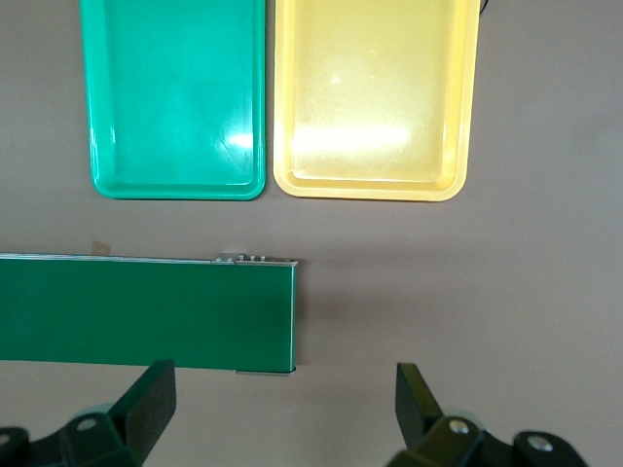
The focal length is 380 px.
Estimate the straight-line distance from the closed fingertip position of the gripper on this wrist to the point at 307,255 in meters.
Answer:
0.401

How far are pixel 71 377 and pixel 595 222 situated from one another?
841 mm

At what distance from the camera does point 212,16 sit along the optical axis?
52.3cm

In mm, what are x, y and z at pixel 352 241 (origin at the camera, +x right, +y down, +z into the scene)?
(57, 10, 558)

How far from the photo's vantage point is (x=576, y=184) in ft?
1.746

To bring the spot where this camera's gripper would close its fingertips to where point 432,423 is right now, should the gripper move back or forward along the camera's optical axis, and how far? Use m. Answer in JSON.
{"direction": "back", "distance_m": 0.052}

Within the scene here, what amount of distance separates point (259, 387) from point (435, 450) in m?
0.549

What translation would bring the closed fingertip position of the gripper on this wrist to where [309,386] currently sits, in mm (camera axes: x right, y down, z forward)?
(3, 179, 428)

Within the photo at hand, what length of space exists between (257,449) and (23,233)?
1.650 feet

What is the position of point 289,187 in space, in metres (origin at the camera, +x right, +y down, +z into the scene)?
(-0.034, -0.067, 0.526)

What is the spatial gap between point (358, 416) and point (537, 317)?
31.4 cm

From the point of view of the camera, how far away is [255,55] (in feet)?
1.695

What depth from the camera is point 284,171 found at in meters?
0.529

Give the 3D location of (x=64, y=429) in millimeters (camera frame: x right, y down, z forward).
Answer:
(-69, 54, 103)

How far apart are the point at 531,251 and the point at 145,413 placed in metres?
0.566

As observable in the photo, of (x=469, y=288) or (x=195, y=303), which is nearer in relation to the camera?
(x=195, y=303)

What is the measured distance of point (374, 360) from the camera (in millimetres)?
581

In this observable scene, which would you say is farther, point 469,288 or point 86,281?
point 469,288

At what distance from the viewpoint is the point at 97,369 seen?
0.603 m

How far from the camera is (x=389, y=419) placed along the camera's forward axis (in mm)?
594

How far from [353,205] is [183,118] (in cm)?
27.8

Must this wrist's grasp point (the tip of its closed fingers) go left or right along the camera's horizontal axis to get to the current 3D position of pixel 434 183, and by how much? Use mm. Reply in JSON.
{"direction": "right", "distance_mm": 183}

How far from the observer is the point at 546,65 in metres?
0.513

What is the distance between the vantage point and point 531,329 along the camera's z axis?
0.563m
